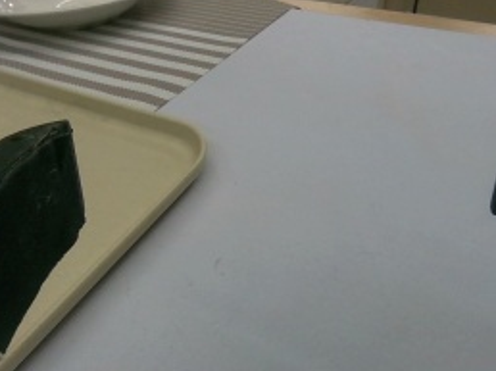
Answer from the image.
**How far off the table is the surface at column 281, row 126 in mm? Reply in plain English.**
The surface at column 281, row 126 is 0 mm above the table.

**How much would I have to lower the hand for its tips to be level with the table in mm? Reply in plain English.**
The fingertips are 82 mm off the table.

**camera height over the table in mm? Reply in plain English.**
The camera is 153 mm above the table.

